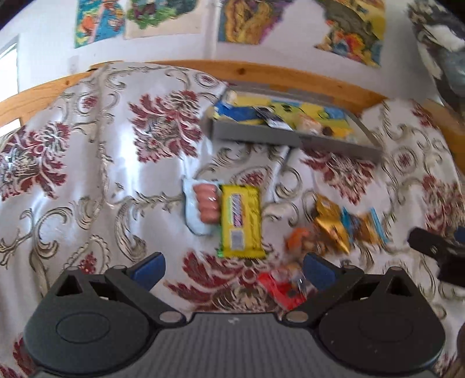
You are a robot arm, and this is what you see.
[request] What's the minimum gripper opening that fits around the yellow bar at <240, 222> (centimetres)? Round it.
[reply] 5
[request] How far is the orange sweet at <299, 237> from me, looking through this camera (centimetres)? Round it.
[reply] 27
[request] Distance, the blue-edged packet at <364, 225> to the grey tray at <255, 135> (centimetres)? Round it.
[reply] 25
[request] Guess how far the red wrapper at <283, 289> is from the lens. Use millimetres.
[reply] 208
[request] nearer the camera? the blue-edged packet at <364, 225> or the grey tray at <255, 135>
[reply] blue-edged packet
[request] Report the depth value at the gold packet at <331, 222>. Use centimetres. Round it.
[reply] 26
